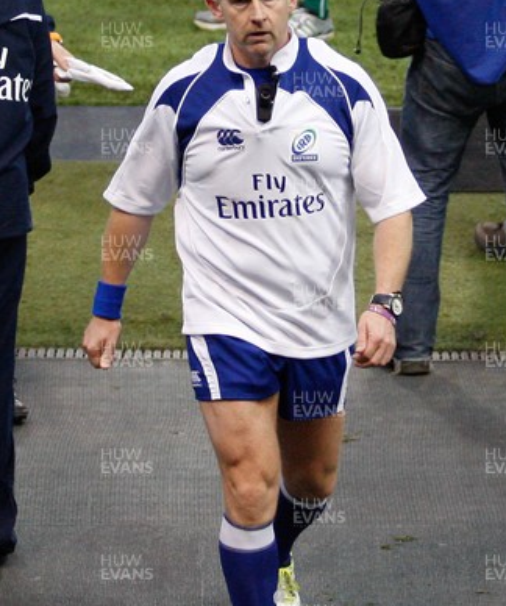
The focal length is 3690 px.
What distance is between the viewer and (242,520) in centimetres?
1001

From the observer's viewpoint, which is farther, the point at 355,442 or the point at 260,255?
the point at 355,442

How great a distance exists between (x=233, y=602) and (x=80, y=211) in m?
8.46

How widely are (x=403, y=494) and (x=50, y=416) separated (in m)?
1.90

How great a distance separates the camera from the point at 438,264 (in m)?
15.0

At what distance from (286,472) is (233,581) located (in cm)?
70

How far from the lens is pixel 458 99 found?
14.6 m

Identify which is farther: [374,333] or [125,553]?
[125,553]

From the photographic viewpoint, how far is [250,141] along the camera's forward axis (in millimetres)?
9931

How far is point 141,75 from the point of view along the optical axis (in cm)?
2202

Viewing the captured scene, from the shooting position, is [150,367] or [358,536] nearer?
[358,536]

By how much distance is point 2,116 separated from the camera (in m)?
11.2

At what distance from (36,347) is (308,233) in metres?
5.67

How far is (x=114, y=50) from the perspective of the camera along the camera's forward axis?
22926 millimetres

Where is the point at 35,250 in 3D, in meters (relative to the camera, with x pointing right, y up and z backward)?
(-1.04, 0.25, -17.67)

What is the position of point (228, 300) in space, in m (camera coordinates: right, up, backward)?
(-0.07, 0.01, -10.09)

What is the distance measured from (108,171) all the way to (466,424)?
228 inches

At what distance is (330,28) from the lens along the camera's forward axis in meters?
22.8

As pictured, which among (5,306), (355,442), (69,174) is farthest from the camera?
(69,174)

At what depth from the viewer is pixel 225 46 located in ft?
33.3

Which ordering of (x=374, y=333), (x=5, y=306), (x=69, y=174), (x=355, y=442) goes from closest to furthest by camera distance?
(x=374, y=333), (x=5, y=306), (x=355, y=442), (x=69, y=174)

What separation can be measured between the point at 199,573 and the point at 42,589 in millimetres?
518

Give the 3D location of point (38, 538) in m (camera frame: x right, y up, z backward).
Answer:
(-0.72, -0.79, -12.43)
